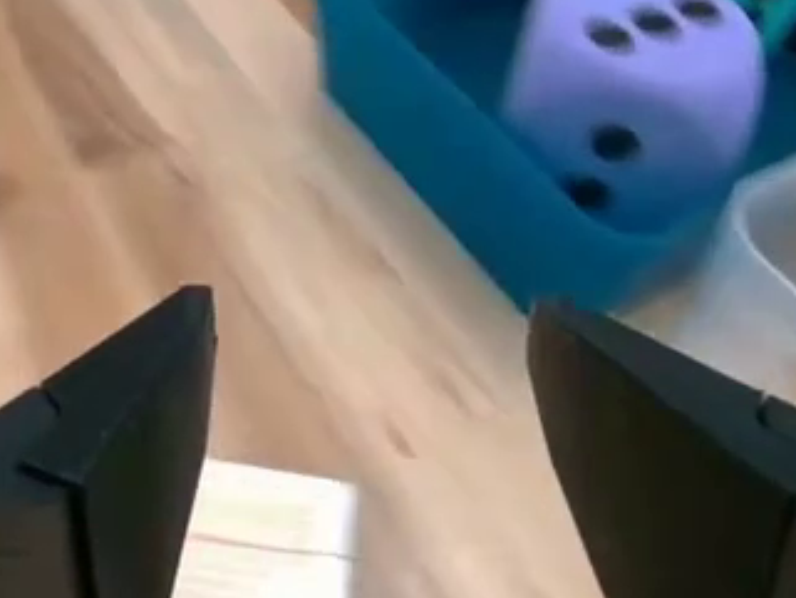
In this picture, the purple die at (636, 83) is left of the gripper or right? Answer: right
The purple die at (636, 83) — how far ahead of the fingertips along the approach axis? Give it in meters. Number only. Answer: 0.165
